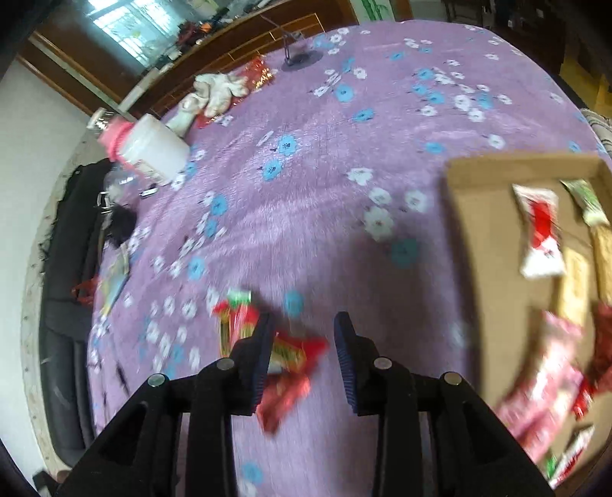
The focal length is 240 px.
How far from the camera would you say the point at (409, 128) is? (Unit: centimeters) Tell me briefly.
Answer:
From the lens, the point at (409, 128) is about 18.8cm away.
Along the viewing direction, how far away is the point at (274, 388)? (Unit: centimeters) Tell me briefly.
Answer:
Measured from the camera, the point at (274, 388) is 13.7cm away.
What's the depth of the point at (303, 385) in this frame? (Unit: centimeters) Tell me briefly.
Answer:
The depth of the point at (303, 385) is 13.9cm.
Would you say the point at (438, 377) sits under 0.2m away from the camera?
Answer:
Yes
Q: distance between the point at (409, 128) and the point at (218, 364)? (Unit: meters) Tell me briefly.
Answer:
Going straight from the point at (409, 128) to the point at (218, 364) covers 0.240m.
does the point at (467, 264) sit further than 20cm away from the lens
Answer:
No
